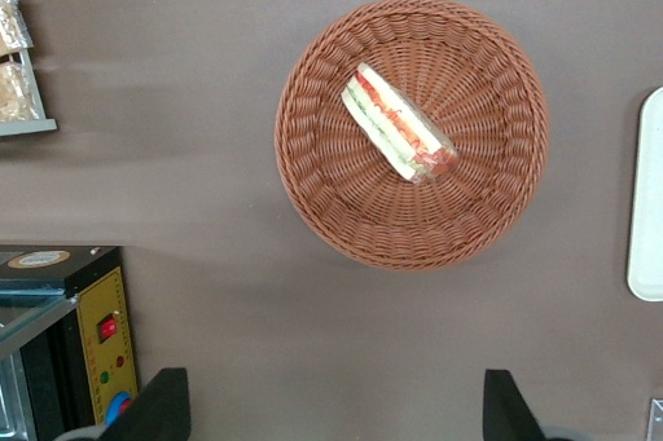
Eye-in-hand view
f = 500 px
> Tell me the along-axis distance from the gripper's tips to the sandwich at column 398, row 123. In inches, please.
~13.6 inches
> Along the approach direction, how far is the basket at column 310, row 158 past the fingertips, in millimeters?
~432 millimeters
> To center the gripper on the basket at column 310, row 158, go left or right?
Left
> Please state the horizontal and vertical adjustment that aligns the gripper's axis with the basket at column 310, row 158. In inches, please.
Left: 2.5 inches; up: 1.9 inches
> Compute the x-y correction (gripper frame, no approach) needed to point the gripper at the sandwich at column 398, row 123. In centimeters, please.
Right: 3.4 centimeters; up: 8.7 centimeters
